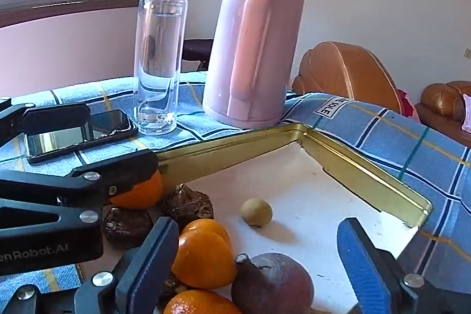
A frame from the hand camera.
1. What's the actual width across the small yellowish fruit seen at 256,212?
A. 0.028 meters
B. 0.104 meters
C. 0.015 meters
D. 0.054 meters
A
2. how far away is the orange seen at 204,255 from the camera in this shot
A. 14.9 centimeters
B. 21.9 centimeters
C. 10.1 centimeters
A
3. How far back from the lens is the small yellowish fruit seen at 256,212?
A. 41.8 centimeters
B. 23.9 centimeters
B
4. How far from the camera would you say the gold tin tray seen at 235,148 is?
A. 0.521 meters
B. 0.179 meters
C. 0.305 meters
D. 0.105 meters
C
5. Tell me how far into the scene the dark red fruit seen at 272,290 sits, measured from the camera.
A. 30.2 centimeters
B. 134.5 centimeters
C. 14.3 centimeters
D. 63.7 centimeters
C
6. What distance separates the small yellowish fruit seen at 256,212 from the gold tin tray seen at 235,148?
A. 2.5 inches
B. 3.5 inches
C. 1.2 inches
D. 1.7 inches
B
